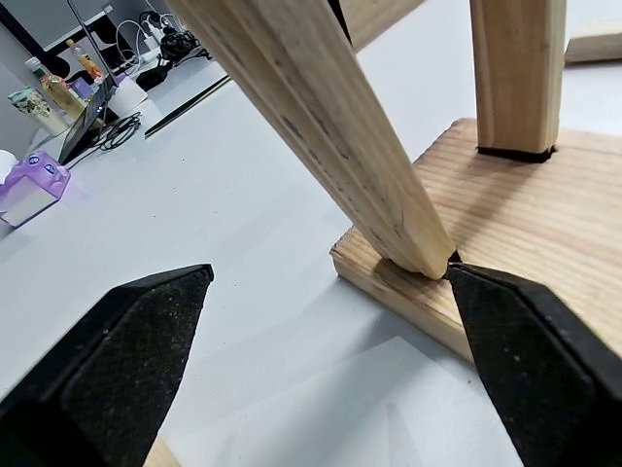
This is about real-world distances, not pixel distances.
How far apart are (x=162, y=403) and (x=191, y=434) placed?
0.11 metres

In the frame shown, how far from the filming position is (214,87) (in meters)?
0.60

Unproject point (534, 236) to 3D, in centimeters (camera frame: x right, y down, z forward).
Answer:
(10.0, -0.7, 13.8)

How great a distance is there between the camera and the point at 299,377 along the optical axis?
15.9cm

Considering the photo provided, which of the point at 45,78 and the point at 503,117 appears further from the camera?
the point at 45,78

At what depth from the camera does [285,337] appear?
18.0cm

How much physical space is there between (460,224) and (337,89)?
0.11 m

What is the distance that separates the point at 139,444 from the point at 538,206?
0.18 meters

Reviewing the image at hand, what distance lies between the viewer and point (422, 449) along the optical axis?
12.0 centimetres

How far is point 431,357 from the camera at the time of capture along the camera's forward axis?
141mm

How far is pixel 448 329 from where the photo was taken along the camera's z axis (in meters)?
0.13

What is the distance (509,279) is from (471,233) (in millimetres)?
89

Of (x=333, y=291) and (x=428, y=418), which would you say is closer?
(x=428, y=418)

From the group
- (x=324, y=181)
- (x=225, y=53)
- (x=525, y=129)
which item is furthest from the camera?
(x=525, y=129)

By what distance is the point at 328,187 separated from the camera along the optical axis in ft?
0.35

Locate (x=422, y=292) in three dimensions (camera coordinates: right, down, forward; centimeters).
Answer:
(4.7, 1.9, 13.5)

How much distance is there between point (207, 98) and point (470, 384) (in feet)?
2.12

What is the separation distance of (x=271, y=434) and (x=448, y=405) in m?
0.09

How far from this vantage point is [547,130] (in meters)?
0.15

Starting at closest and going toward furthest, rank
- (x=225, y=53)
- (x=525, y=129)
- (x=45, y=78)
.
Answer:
1. (x=225, y=53)
2. (x=525, y=129)
3. (x=45, y=78)

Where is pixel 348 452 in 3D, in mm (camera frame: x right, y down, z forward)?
(13, 87, 129)

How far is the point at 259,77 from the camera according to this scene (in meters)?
0.07

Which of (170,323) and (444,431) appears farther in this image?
(444,431)
